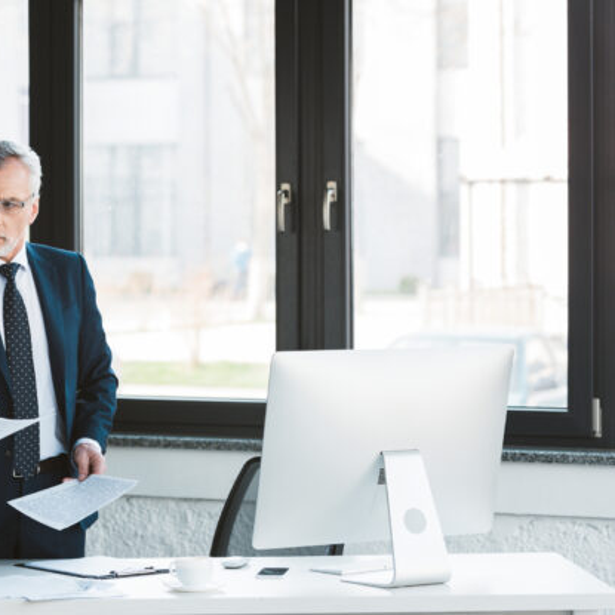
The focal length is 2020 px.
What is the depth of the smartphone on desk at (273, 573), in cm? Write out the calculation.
Edge pixels: (257, 572), (287, 572)
True span ≈ 5.7 cm
Span in the image = 287 - 257 = 30 px
Depth = focal length × true span / span in the image = 2020 × 5.7 / 30 = 383.8 cm
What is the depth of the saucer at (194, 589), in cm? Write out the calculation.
Edge pixels: (163, 582), (220, 589)
True span ≈ 10.1 cm
Span in the image = √((220 - 163)² + (589 - 582)²) = 57 px
Depth = focal length × true span / span in the image = 2020 × 10.1 / 57 = 357.9 cm
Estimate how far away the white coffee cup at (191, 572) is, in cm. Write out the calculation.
Edge pixels: (172, 574), (216, 574)
True span ≈ 7.6 cm
Span in the image = 216 - 172 = 44 px
Depth = focal length × true span / span in the image = 2020 × 7.6 / 44 = 348.9 cm
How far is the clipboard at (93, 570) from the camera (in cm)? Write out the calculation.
Edge pixels: (16, 566), (170, 568)
True span ≈ 29.4 cm
Span in the image = √((170 - 16)² + (568 - 566)²) = 154 px
Depth = focal length × true span / span in the image = 2020 × 29.4 / 154 = 385.6 cm
